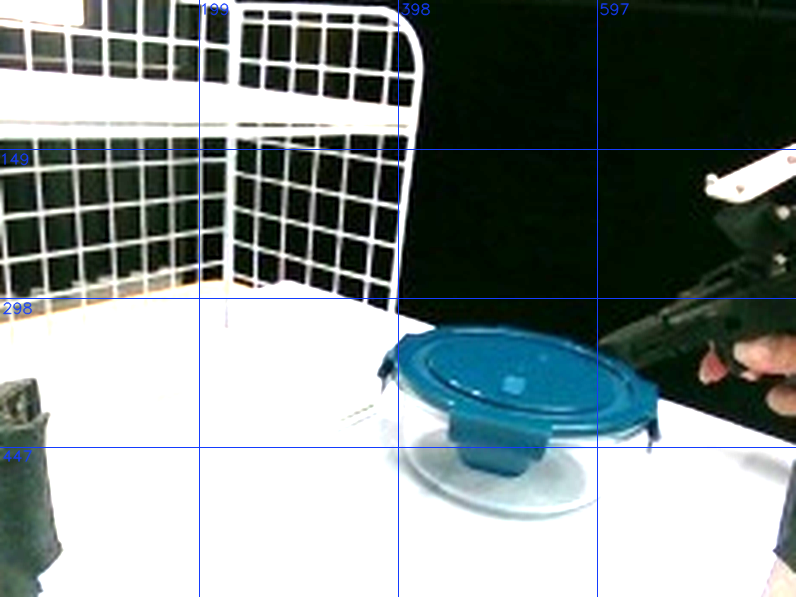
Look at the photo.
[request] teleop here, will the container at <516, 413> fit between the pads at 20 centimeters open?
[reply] yes
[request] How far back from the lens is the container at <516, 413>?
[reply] Depth: 38.4 centimeters.
